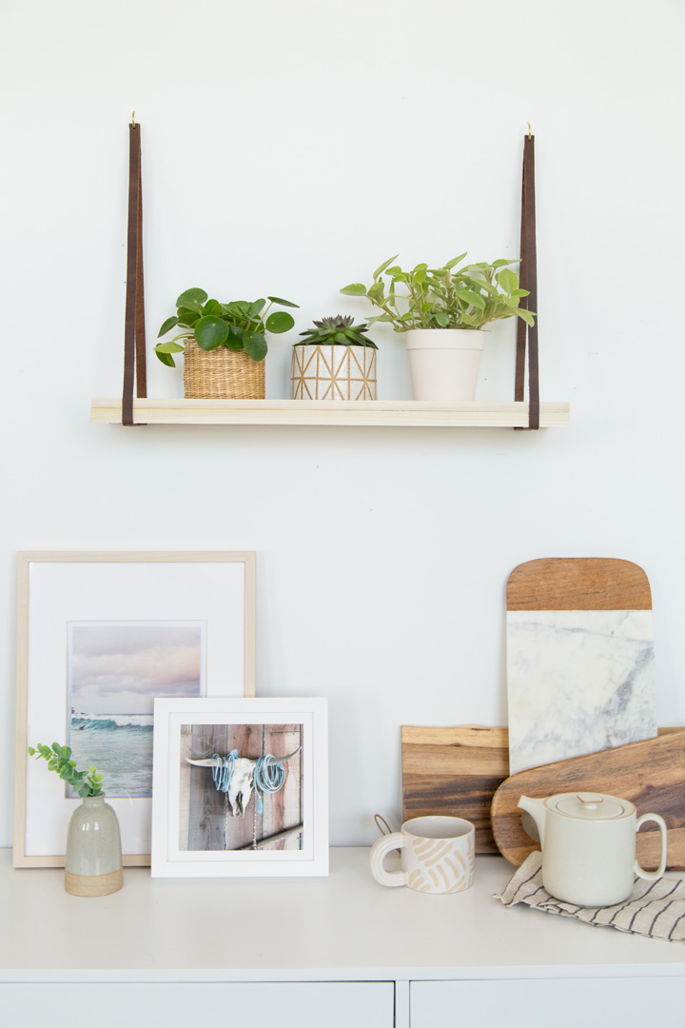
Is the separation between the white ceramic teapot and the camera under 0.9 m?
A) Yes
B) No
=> B
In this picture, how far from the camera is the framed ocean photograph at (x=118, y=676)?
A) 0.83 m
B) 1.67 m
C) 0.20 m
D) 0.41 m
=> B
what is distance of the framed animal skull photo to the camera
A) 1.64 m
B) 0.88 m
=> A
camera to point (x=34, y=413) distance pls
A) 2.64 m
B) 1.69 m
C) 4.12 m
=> B
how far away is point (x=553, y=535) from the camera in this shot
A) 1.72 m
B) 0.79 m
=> A
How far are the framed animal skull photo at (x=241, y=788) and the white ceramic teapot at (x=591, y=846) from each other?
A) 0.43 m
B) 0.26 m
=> A
